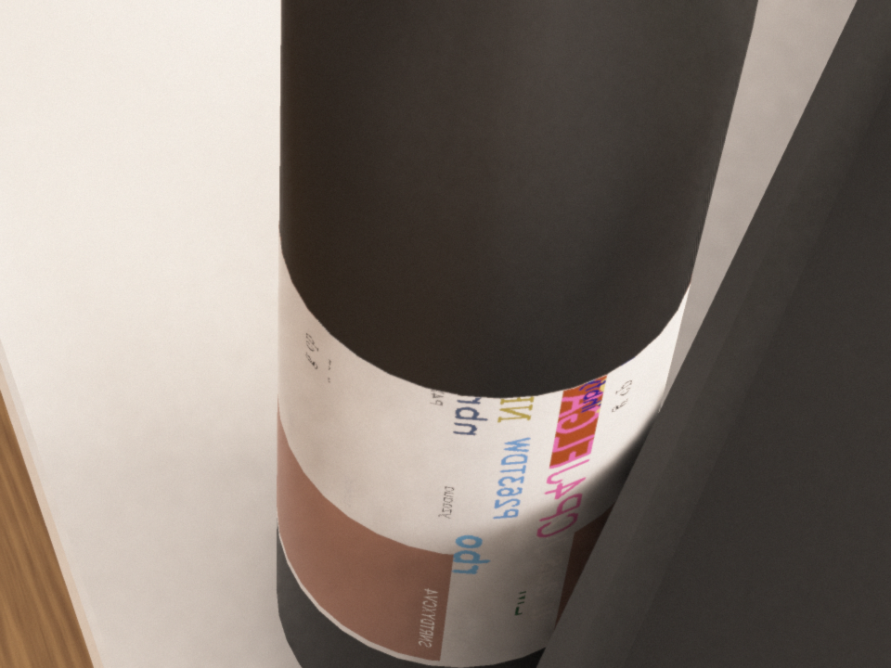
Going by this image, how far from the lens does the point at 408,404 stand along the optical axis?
0.473 meters

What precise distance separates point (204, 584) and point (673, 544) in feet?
0.405

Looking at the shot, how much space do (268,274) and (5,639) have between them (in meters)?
1.004

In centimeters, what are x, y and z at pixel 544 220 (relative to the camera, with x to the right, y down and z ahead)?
(1.8, -2.0, 42.1)

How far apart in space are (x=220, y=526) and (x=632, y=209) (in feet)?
0.759

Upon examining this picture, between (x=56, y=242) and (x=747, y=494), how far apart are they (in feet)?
0.693

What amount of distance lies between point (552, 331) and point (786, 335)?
0.233m

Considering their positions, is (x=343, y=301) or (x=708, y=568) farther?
(x=708, y=568)

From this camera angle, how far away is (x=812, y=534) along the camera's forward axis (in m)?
0.631

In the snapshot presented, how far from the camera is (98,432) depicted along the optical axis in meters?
0.639

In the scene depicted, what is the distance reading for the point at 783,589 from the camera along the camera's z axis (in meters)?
0.621

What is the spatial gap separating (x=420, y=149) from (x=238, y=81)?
0.316 metres

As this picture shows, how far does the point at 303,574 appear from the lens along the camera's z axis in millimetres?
563

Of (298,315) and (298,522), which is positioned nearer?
(298,315)

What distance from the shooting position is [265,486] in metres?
0.633

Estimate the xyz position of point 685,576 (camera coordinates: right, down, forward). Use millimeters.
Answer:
(64, 65, 621)

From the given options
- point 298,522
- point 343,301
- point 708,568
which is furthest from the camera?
point 708,568

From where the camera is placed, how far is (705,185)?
1.467ft

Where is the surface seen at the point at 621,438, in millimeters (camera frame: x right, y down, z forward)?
(38, 22, 501)

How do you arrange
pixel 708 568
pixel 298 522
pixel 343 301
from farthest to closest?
pixel 708 568 > pixel 298 522 > pixel 343 301

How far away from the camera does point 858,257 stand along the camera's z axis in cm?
68.8

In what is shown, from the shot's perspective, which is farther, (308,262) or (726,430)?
(726,430)

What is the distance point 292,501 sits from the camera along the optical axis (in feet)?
1.791
